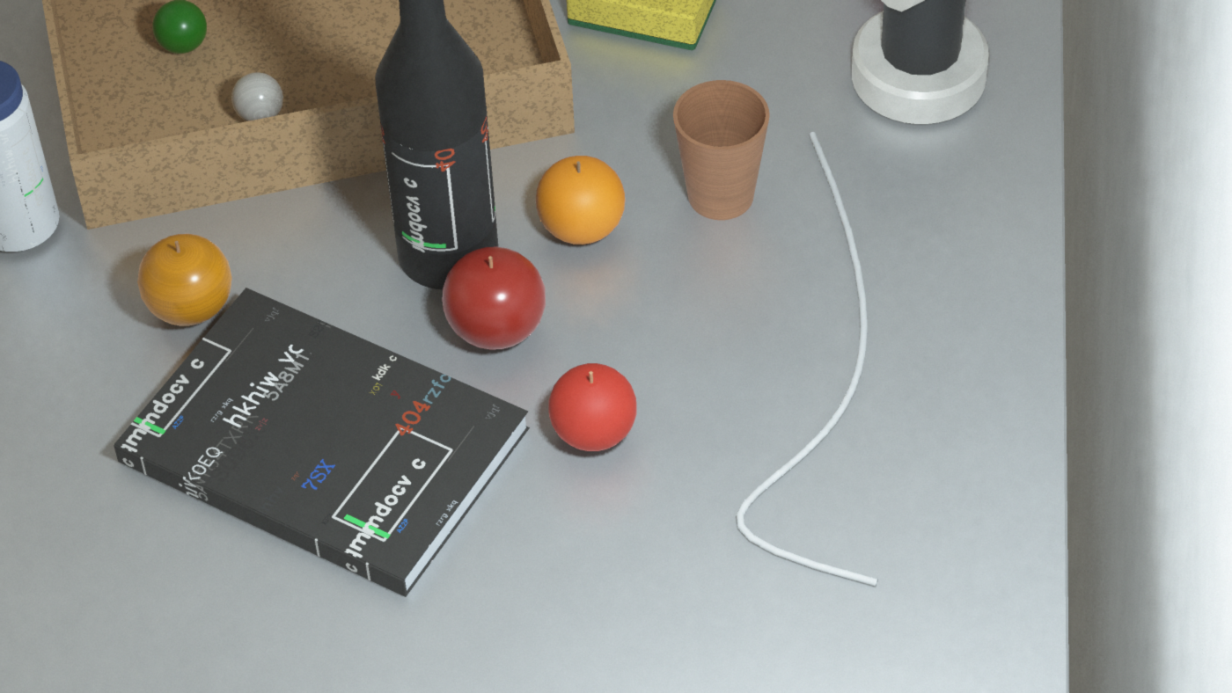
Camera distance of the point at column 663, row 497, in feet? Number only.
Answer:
6.5
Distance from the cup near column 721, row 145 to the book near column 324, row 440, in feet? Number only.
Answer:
1.3
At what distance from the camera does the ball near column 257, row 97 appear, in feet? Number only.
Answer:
7.2
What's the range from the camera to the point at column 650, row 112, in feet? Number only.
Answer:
7.3
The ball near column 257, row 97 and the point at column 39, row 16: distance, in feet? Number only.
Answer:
0.8
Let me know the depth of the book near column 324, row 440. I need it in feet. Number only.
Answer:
6.5
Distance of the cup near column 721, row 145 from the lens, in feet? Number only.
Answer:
7.1
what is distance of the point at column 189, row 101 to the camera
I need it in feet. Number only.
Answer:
7.3
